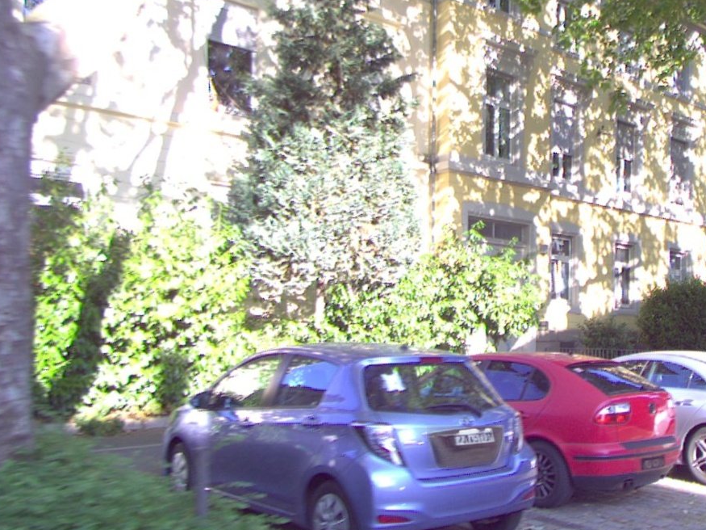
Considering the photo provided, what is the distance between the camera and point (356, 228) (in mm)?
14293

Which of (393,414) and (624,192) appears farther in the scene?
(624,192)

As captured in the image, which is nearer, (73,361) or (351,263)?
(73,361)

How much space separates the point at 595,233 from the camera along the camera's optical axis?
24305 mm

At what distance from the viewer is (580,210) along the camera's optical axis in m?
24.0

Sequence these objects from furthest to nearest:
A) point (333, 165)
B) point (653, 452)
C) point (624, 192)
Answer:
point (624, 192) > point (333, 165) > point (653, 452)

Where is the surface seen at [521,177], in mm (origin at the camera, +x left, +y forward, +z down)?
(-4540, 21384, -2270)

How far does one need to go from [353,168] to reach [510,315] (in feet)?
15.7

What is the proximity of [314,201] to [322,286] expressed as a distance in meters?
1.90

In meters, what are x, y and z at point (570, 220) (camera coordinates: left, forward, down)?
(-6.55, 23.63, -1.31)

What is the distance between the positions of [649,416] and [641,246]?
19.9 meters

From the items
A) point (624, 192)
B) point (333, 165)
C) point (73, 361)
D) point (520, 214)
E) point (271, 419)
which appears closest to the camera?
point (271, 419)

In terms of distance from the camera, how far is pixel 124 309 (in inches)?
475

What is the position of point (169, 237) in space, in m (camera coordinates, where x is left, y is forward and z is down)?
(2.87, 13.36, -0.40)

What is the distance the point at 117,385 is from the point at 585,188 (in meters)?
16.4

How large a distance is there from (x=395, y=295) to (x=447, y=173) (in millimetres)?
5843

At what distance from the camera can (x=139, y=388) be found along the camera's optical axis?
40.8 feet

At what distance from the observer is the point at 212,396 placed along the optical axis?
7032 millimetres

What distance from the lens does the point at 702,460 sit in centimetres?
837

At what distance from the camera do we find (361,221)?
14.2 m

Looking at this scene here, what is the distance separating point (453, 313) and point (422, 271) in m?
1.26

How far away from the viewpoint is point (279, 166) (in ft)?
46.1
